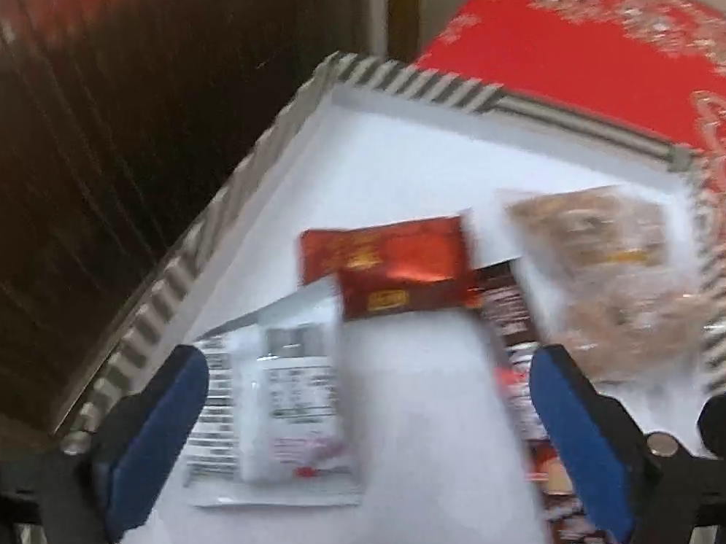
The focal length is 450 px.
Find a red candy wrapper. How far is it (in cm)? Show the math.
Location: (403, 266)
Opposite edges: (301, 277), (468, 261)
Apparent size = sqrt((468 - 301)^2 + (277 - 261)^2) = 168 px
Real size ≈ 6.9 cm
Distance from the camera = focal length * real size / apparent size = 450 * 6.9 / 168 = 18.5 cm
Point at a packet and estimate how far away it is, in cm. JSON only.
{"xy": [270, 440], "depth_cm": 13.5}
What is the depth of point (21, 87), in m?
0.235
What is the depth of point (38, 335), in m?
0.306
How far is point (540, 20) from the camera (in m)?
0.365
